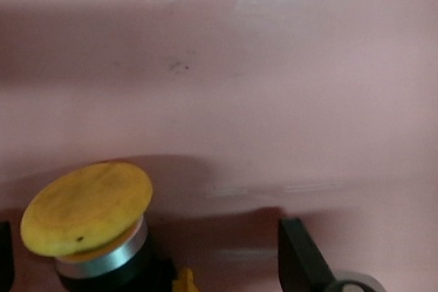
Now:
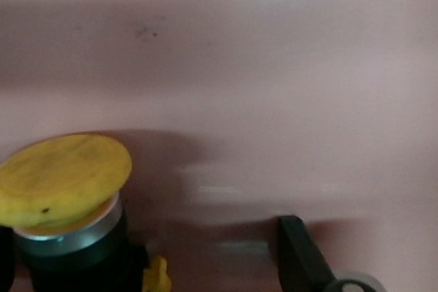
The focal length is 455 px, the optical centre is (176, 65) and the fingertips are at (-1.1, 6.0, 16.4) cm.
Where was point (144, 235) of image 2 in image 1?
[169, 244]
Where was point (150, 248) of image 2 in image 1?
[176, 258]
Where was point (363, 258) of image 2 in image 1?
[368, 245]
